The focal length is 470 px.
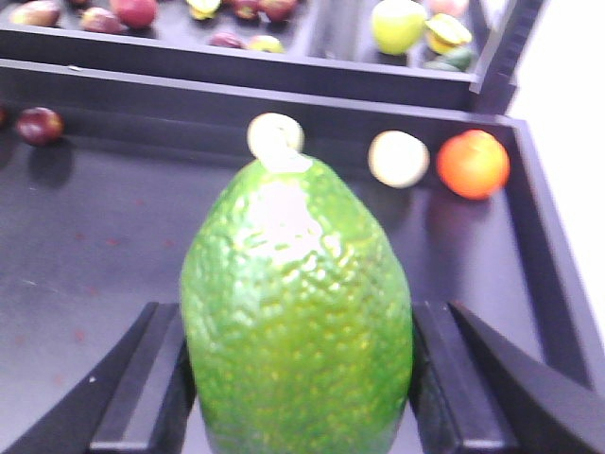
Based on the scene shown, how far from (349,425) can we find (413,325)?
0.027 meters

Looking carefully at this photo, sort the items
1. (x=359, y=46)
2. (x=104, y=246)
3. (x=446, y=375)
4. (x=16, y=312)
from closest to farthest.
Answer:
(x=446, y=375) → (x=16, y=312) → (x=104, y=246) → (x=359, y=46)

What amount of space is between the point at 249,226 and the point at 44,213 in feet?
2.196

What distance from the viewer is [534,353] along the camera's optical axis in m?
0.548

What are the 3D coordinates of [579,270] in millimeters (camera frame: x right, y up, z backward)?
(330, -70, -561)

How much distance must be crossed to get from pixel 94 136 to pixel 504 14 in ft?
2.215

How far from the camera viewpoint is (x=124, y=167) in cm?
74.5

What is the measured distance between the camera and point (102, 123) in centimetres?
82.2

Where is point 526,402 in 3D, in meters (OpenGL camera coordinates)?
(0.037, -0.032, -0.079)

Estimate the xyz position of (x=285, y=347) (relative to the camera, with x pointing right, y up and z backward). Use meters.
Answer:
(-0.003, -0.028, -0.096)

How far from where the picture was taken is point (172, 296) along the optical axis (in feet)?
1.907

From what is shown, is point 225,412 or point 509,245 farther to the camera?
point 509,245

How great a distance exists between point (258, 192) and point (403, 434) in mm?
452

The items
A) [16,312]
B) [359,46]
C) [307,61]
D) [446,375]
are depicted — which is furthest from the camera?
[359,46]

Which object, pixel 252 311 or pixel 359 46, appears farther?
pixel 359 46

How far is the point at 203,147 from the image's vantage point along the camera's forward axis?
790mm

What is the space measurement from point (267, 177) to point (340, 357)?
0.146 ft

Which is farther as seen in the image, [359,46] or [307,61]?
[359,46]

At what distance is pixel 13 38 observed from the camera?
89.1 centimetres

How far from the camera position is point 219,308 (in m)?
0.100

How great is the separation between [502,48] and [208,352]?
28.67 inches

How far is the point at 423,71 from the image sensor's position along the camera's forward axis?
2.754 ft

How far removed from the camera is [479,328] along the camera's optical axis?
0.110m
